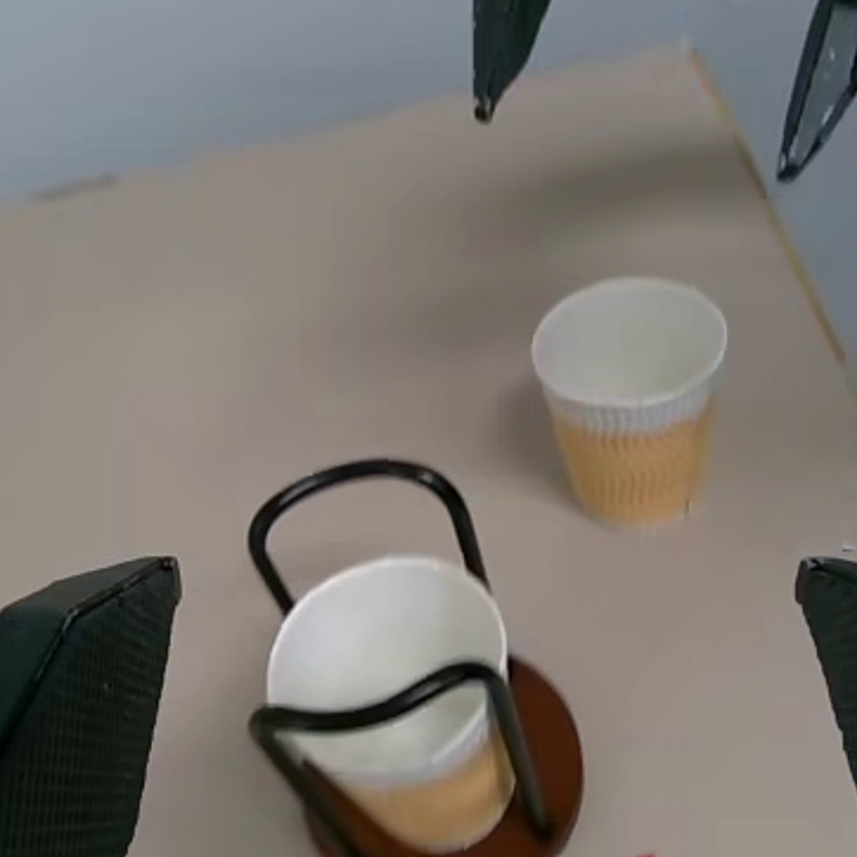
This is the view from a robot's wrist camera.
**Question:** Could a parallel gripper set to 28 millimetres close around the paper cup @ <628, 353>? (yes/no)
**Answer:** no

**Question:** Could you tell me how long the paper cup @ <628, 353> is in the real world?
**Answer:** ~97 millimetres

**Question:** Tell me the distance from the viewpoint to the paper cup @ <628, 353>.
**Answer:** ~377 millimetres

